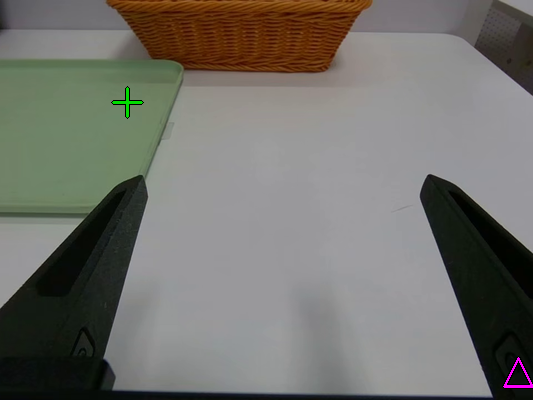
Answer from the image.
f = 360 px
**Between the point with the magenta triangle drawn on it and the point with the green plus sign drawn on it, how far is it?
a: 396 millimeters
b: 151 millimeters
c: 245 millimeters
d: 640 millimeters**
a: 396 millimeters

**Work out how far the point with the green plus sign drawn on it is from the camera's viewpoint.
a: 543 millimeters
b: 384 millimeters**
b: 384 millimeters

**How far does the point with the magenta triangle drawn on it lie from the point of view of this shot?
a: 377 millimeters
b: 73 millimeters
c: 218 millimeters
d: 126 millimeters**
b: 73 millimeters

